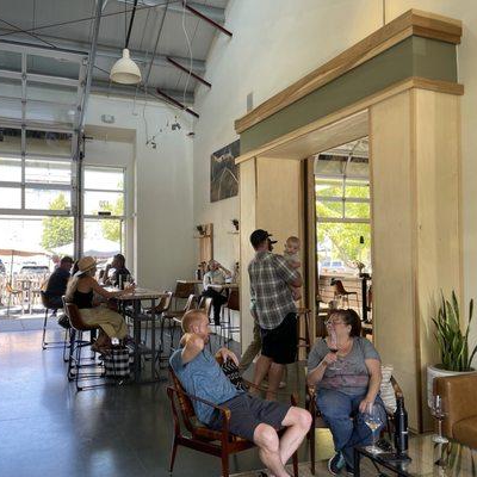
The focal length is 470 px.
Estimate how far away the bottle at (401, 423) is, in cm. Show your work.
Edges: (400, 396), (401, 458)
True span ≈ 32.5 cm
Span in the image = √((401 - 400)² + (458 - 396)²) = 62 px
Distance = focal length · true span / span in the image = 470 · 32.5 / 62 = 246.4 cm
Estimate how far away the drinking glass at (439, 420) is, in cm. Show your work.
Edges: (433, 395), (440, 445)
True span ≈ 26.3 cm
Span in the image = √((440 - 433)² + (445 - 395)²) = 50 px
Distance = focal length · true span / span in the image = 470 · 26.3 / 50 = 247.2 cm
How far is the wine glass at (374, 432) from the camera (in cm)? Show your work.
Edges: (373, 404), (374, 454)
True span ≈ 26.8 cm
Span in the image = √((374 - 373)² + (454 - 404)²) = 50 px
Distance = focal length · true span / span in the image = 470 · 26.8 / 50 = 251.9 cm
